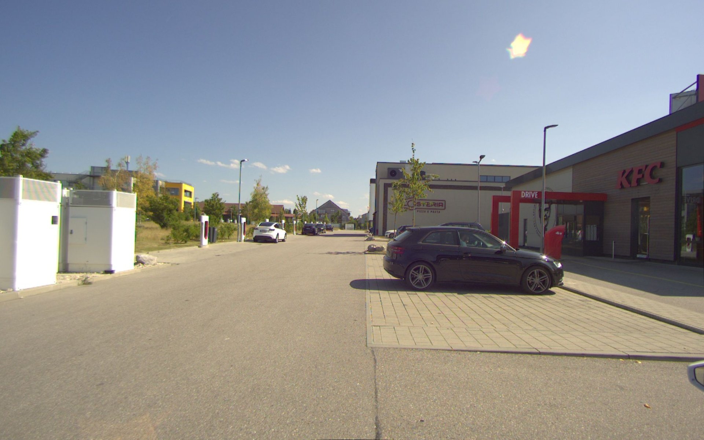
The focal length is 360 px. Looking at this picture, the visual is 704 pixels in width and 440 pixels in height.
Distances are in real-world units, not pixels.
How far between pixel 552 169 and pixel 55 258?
2789 centimetres

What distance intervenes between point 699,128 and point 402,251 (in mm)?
14962

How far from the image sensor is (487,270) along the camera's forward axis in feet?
26.3

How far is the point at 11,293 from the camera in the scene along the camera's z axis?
720cm

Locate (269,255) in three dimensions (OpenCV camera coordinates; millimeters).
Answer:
(-3746, 1364, 15933)

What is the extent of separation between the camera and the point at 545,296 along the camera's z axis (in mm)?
7632

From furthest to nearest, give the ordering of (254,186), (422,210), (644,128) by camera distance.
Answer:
1. (254,186)
2. (422,210)
3. (644,128)

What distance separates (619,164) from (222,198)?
5337 centimetres

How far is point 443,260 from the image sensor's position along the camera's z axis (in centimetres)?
802

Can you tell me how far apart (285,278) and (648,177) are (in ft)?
57.5

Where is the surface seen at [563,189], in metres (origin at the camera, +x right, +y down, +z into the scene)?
(14.08, -2.14, 24.36)

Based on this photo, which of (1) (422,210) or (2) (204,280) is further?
(1) (422,210)

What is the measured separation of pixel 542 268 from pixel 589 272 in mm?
4614

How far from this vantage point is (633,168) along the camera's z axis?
1781 centimetres

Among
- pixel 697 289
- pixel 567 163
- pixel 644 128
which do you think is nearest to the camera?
pixel 697 289

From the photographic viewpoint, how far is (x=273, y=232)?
28718 millimetres

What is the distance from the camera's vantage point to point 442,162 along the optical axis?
158ft

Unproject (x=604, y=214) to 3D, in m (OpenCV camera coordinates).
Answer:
(13.85, -0.42, 20.01)

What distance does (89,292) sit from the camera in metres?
7.44

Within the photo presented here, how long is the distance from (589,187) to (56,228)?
987 inches

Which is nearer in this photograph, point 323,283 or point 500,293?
point 500,293

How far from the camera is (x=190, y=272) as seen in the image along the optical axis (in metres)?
10.3

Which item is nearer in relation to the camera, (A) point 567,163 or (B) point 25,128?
(B) point 25,128
